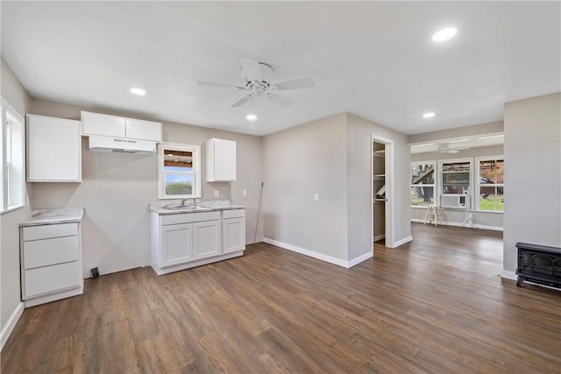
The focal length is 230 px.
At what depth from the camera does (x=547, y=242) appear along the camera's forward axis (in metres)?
3.00

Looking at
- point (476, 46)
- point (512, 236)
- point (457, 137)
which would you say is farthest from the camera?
point (457, 137)

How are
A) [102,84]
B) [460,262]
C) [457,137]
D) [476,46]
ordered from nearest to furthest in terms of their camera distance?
[476,46] → [102,84] → [460,262] → [457,137]

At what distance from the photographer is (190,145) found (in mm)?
4402

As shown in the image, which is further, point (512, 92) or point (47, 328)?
point (512, 92)

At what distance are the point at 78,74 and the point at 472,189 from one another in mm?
9642

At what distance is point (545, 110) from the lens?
3.02 meters

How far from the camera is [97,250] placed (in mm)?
3477

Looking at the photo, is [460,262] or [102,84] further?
[460,262]

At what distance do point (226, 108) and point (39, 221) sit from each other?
2627 mm

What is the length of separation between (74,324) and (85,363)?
730mm

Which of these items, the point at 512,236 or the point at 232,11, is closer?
the point at 232,11

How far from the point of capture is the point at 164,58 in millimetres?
2137

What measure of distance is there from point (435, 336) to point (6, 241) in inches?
157

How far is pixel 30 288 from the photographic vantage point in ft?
8.31

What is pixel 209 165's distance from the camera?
4.50 meters

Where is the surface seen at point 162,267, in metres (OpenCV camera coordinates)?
(-1.77, 1.21, 3.48)

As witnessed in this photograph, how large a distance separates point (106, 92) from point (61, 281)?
233 centimetres

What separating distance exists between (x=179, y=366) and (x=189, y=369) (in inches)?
3.6

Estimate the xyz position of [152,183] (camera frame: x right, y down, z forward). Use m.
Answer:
(-2.20, -0.06, 4.00)

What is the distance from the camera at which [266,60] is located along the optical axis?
2.17 metres

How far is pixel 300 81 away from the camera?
212 cm

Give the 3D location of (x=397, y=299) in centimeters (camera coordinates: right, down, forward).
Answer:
(138, 132, 273)
